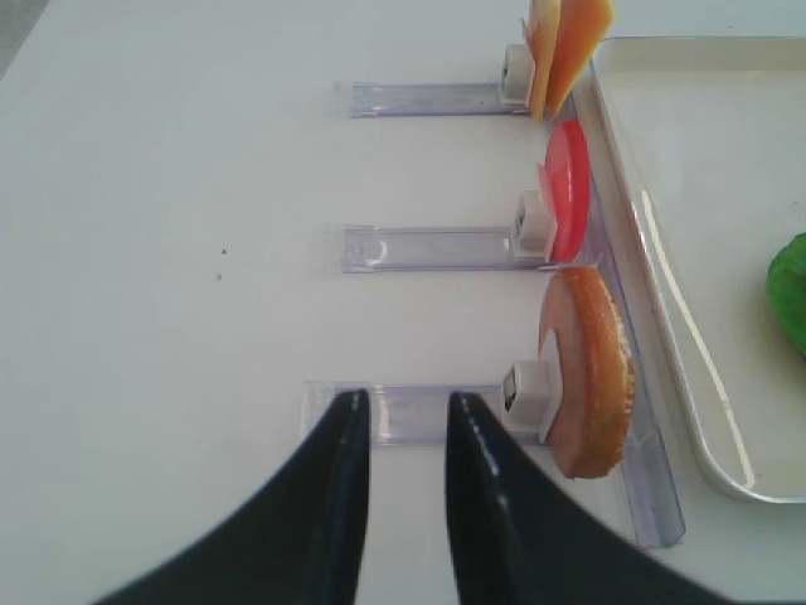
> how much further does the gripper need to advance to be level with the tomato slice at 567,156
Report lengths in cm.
23.4
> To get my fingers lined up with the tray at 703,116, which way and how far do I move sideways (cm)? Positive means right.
22.7
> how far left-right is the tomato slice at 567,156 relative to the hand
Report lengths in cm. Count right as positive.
9.0
